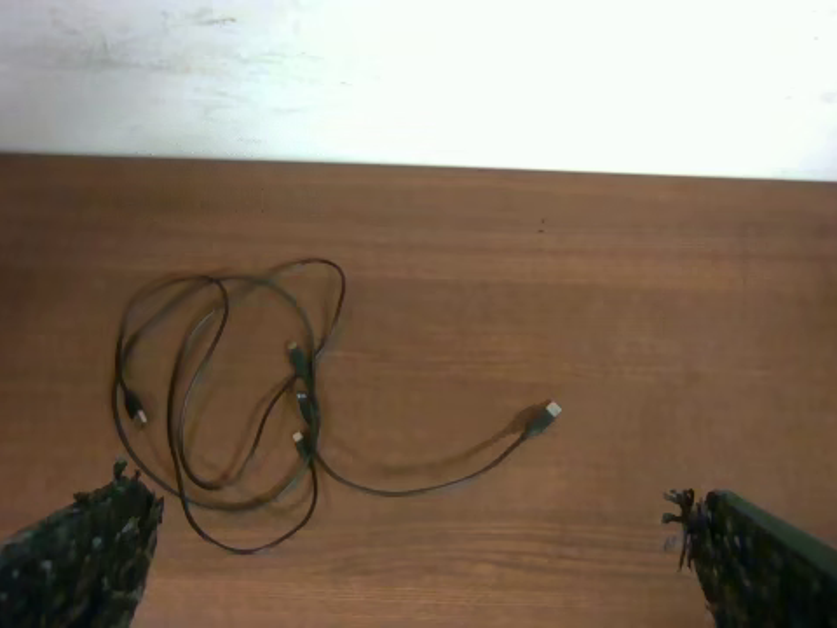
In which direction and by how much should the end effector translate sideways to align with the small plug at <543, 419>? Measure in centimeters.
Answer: right 9.5 centimeters
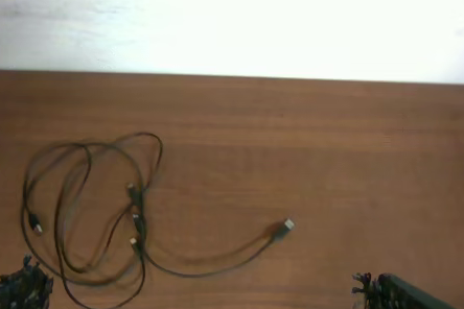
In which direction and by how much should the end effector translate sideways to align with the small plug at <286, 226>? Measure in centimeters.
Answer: right 10.3 centimeters
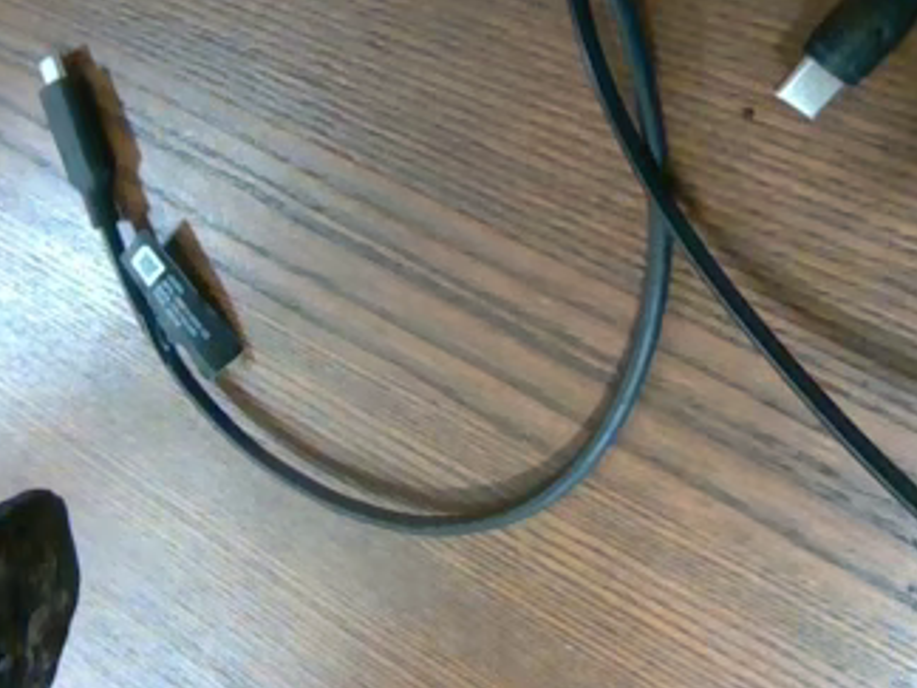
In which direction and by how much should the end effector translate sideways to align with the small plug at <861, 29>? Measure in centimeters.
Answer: right 4.7 centimeters
